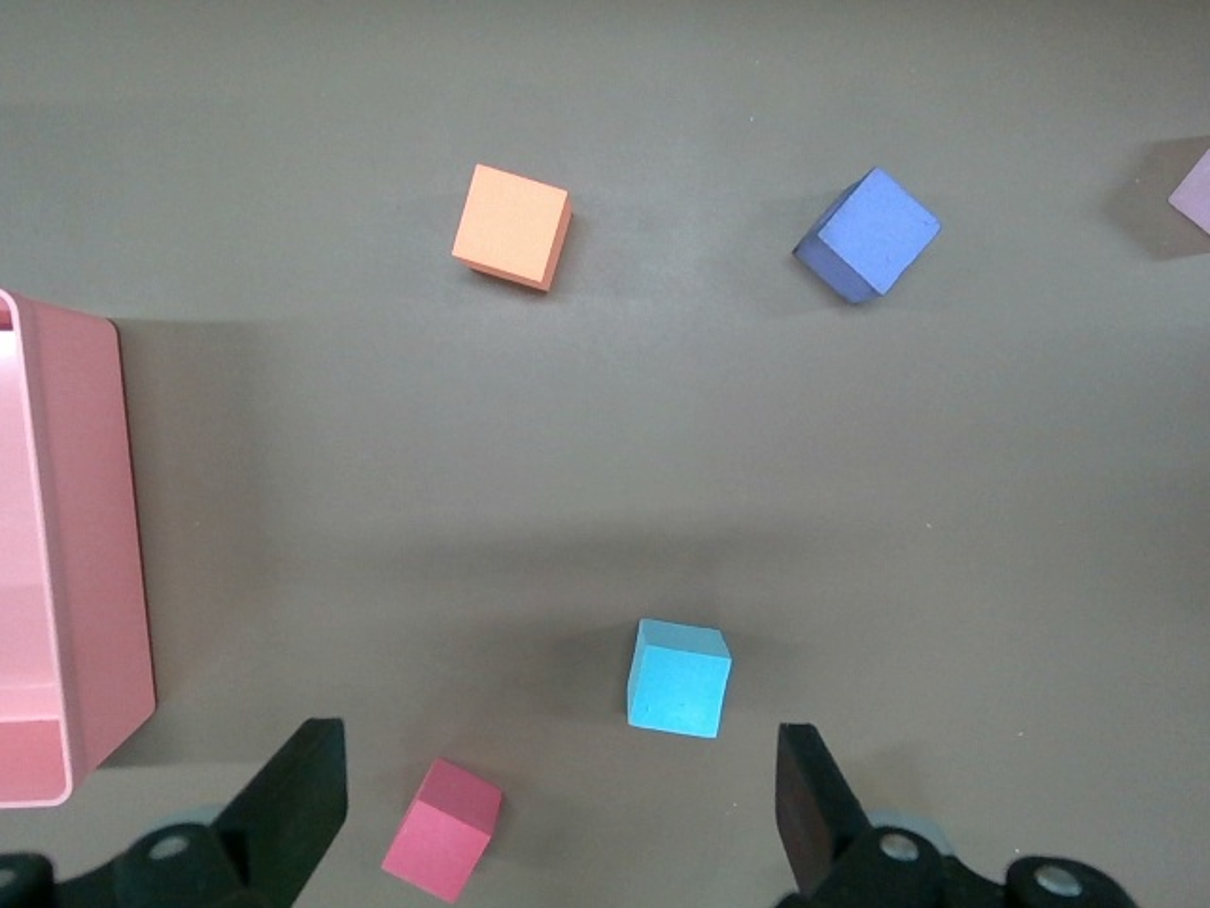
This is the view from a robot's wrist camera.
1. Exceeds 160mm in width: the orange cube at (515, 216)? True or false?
false
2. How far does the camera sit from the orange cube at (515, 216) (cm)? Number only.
45.5
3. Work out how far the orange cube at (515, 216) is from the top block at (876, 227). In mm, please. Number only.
228
